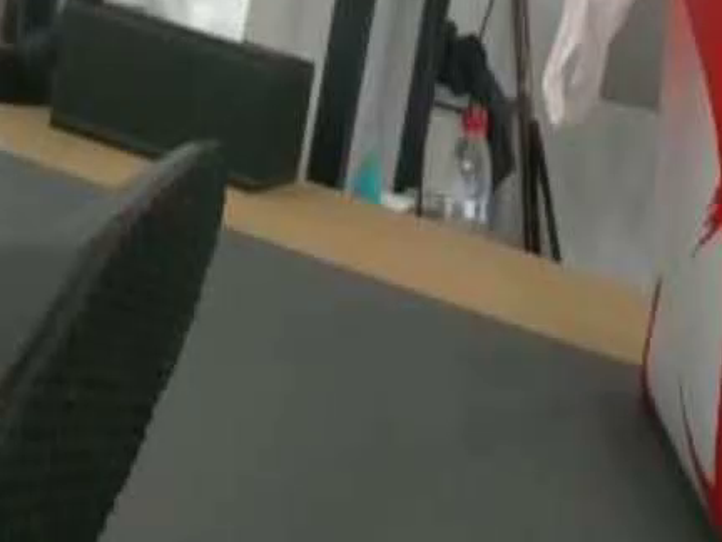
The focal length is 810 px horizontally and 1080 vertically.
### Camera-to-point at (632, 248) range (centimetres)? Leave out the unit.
269.7

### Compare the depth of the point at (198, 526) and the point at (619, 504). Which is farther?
point at (619, 504)

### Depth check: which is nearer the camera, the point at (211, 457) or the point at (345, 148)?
point at (211, 457)

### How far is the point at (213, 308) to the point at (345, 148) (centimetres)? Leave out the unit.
54.1

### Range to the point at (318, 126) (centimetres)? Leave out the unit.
101.6

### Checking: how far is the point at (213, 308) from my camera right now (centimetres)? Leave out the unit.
50.2

